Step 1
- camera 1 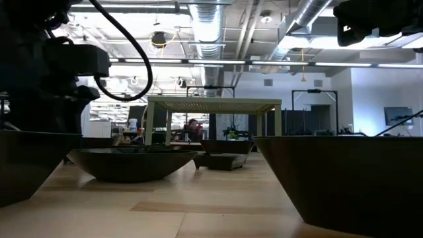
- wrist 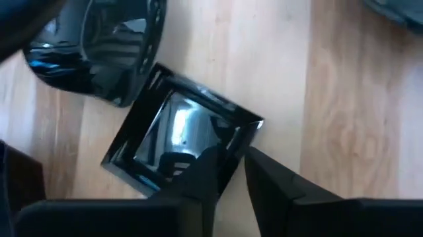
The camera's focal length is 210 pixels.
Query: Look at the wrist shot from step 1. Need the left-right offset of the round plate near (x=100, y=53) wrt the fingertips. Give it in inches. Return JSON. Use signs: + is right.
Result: {"right_in": -2.7}
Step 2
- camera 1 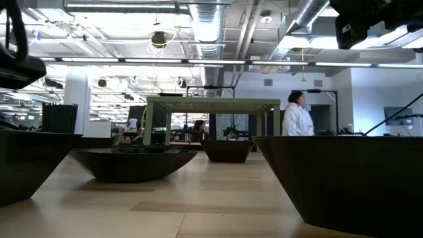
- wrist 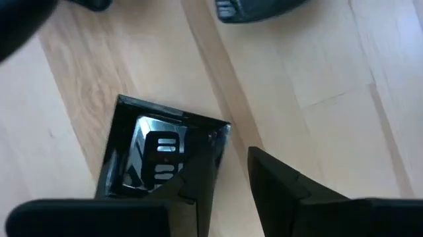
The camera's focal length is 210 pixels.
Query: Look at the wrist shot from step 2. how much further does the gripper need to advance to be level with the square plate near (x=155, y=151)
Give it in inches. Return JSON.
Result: {"estimate_in": 0.5}
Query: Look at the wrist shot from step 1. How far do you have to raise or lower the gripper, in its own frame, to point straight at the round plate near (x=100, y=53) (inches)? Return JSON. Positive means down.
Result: {"down_in": -2.0}
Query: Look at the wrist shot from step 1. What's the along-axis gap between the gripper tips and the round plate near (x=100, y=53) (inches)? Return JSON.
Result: {"estimate_in": 0.7}
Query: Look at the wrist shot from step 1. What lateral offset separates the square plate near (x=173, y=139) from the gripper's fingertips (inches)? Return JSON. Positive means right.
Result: {"right_in": -1.3}
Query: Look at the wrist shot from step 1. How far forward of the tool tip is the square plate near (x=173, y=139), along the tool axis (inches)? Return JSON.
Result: {"estimate_in": 0.6}
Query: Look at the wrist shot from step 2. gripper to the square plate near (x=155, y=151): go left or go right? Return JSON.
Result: {"estimate": "left"}
